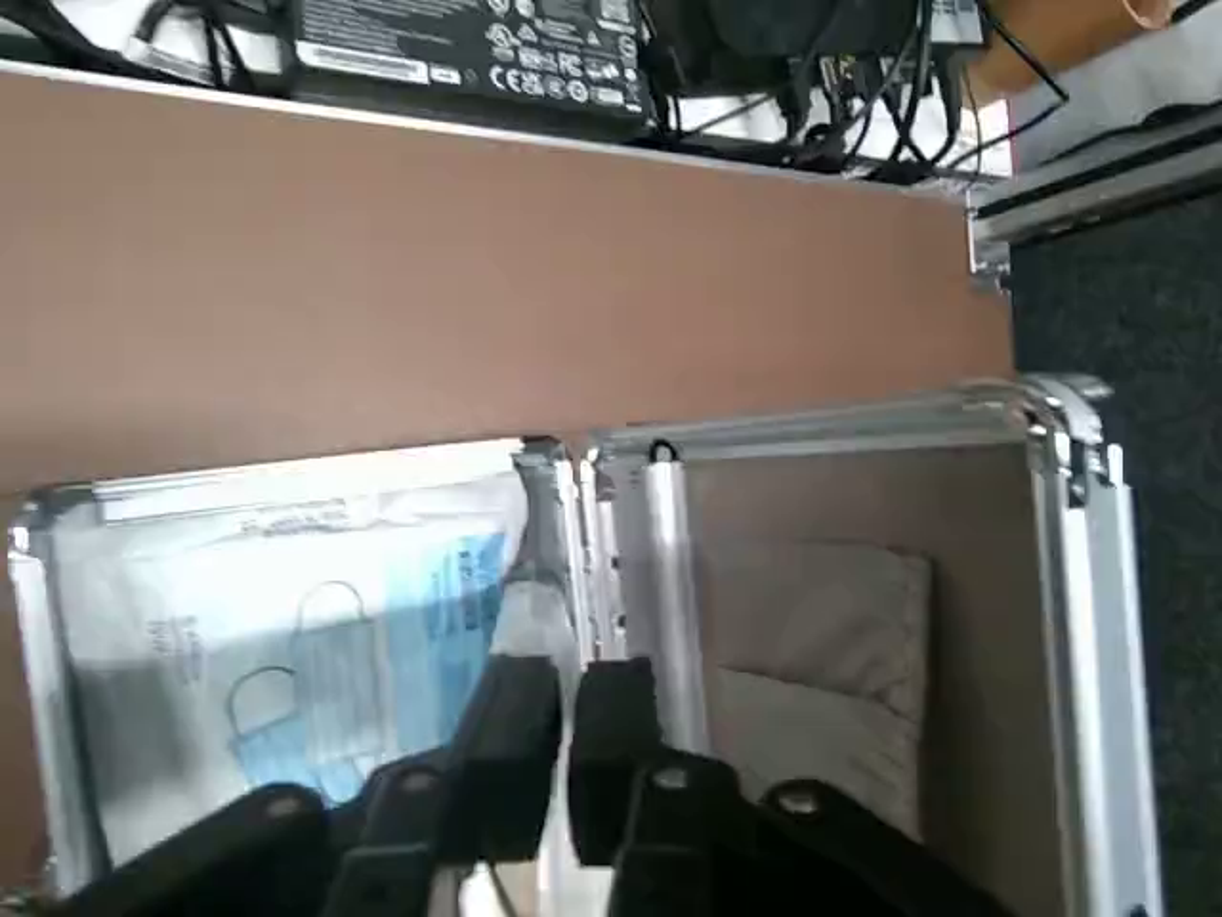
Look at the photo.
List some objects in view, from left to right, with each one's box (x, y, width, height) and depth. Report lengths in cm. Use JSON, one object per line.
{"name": "black cable", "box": [636, 0, 46, 141], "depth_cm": 43.1}
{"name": "black cable", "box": [790, 8, 128, 158], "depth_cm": 48.3}
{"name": "black cable", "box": [930, 57, 34, 109], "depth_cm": 51.0}

